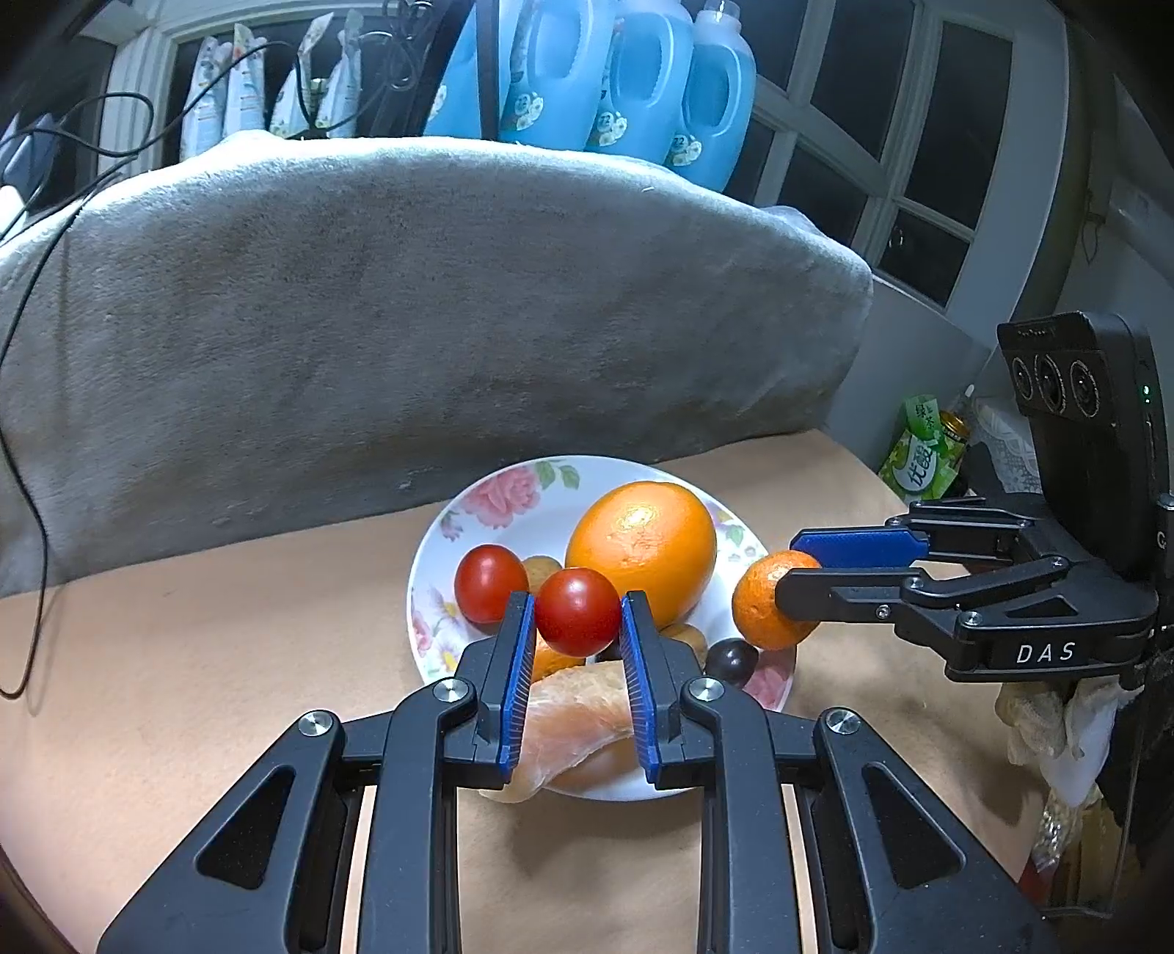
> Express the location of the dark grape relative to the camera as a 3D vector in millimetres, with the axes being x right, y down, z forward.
(65, 73, 174)
